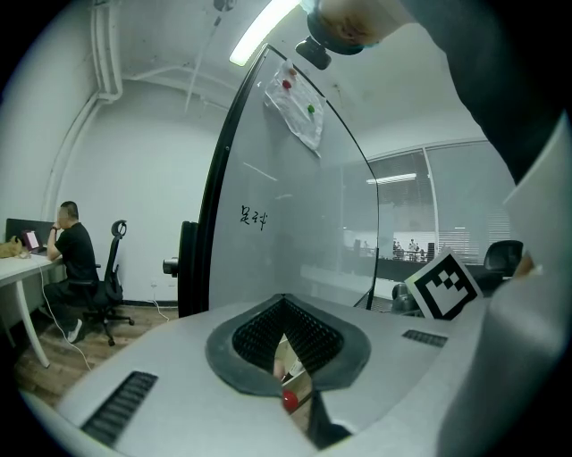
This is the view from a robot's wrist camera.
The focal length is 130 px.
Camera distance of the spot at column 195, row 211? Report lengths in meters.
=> Approx. 1.728m
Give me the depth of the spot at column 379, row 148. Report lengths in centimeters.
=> Approx. 162.2cm
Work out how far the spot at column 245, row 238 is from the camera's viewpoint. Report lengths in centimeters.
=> Approx. 19.7cm
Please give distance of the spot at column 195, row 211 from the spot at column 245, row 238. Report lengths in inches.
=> Approx. 77.7in
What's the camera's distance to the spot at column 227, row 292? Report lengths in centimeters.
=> Approx. 17.6cm
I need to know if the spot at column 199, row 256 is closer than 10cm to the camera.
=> No
